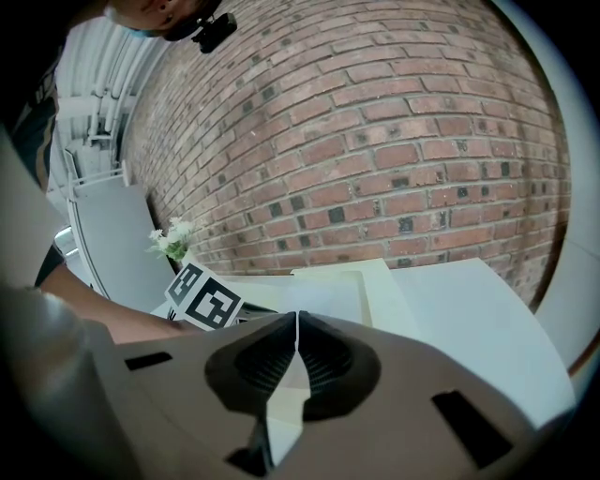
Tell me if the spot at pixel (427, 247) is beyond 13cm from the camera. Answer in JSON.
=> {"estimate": true}
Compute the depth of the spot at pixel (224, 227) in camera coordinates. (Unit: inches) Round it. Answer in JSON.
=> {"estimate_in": 21}
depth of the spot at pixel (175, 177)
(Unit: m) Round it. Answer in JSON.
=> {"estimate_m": 0.56}
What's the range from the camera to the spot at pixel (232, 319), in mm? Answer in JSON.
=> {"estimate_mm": 155}
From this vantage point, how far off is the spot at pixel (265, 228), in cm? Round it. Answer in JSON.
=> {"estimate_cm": 47}
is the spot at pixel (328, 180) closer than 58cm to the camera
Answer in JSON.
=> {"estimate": true}
